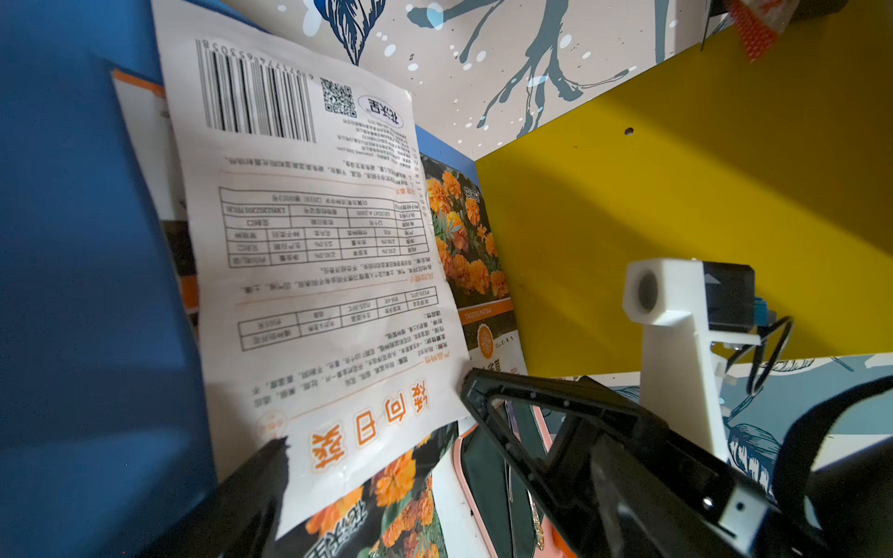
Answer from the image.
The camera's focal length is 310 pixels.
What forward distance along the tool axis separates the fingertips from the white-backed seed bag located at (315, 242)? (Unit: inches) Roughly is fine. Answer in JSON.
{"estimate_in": 2}

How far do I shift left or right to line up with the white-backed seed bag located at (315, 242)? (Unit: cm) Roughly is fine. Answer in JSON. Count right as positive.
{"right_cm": -5}

